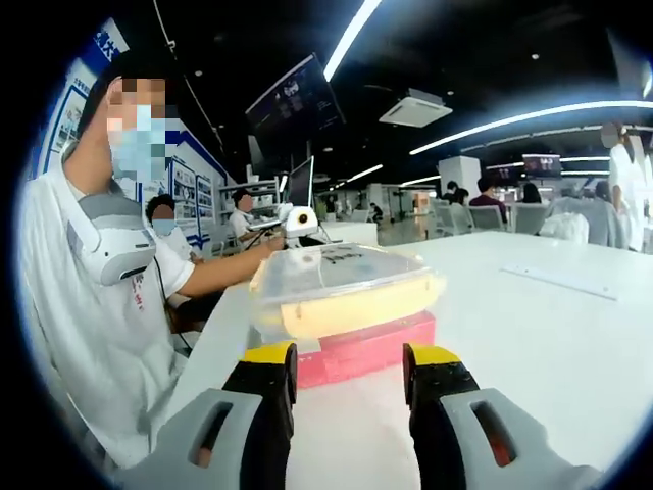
depth reading for point (340, 82) (metres):
2.39
point (437, 343)/point (394, 398) farther from lens:
point (437, 343)
depth at point (308, 385) (metres):
0.15
